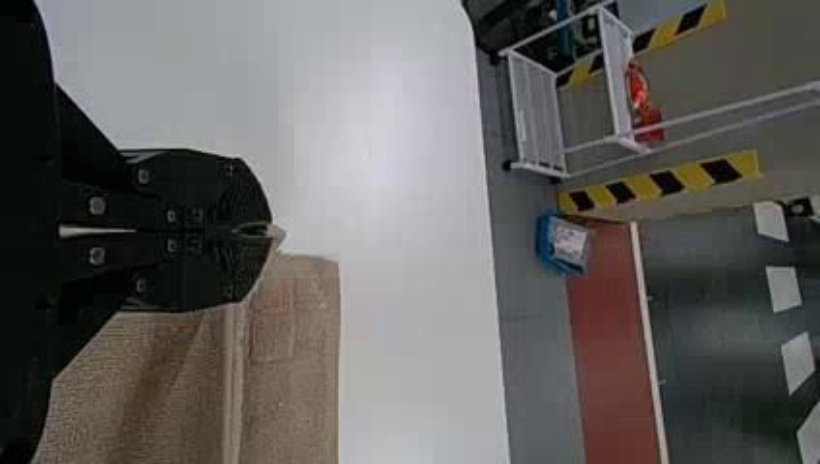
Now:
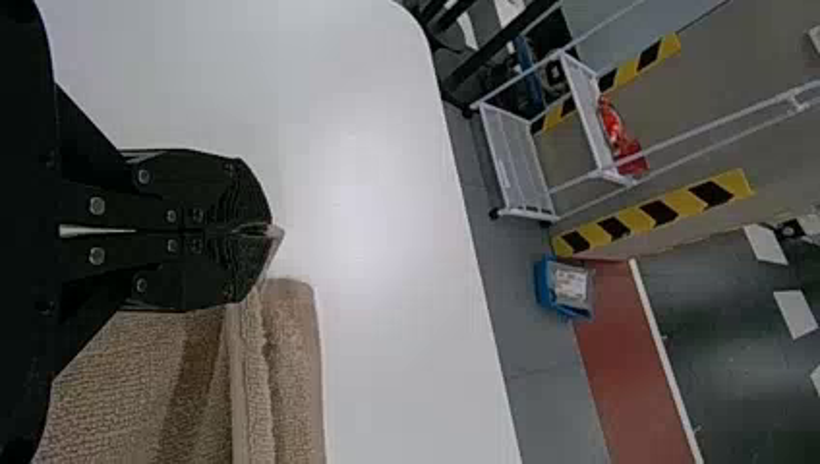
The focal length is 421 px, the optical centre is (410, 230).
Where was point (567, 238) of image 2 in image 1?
[574, 196]
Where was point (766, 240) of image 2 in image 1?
[772, 216]
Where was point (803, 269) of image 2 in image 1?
[803, 248]
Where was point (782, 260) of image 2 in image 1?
[783, 236]
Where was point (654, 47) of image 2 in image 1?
[698, 11]
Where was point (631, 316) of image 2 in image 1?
[622, 275]
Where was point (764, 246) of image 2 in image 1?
[769, 222]
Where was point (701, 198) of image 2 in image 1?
[709, 174]
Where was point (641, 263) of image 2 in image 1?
[641, 227]
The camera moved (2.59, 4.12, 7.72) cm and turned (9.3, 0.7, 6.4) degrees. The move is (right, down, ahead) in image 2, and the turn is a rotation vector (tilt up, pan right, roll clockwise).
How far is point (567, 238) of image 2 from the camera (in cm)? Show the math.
Match in image 1: (574, 196)
Lens distortion: small
Without the rotation = (574, 196) rotated by (-9.3, -0.7, -6.4) degrees = (567, 247)
Parallax in y = 247 - 238 = 9 px, too small to triangulate
Depth by eye: about 196.4 cm
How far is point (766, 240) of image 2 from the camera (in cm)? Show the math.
Match in image 1: (772, 216)
Lens distortion: small
Without the rotation = (772, 216) rotated by (-9.3, -0.7, -6.4) degrees = (763, 244)
Parallax in y = 244 - 240 = 4 px, too small to triangulate
Depth by eye: about 572.2 cm
